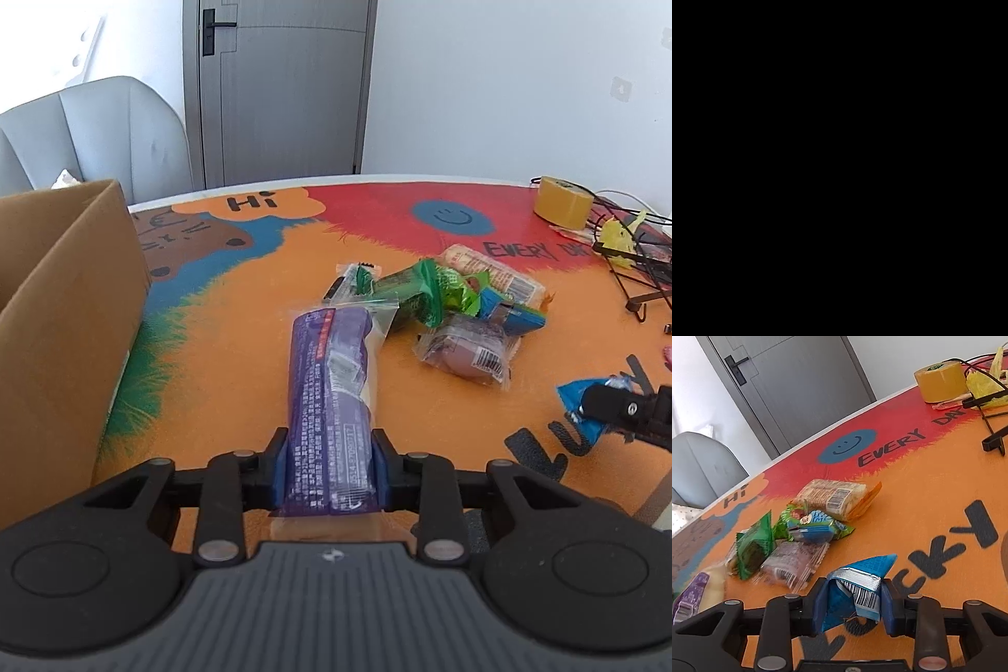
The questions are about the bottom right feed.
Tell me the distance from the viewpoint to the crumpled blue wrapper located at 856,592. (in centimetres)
12.5 cm
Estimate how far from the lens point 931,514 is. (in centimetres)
21.7 cm
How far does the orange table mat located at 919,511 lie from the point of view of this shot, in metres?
0.227 m
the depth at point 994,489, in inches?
8.0 in
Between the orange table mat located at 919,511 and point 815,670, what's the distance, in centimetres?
19.1 cm
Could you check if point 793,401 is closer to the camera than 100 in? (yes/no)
yes
